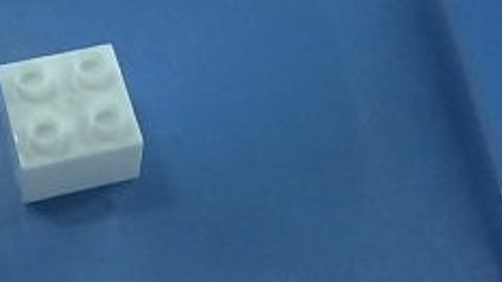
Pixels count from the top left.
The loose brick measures 3.2 cm across.
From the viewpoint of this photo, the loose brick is 25.7 cm away.
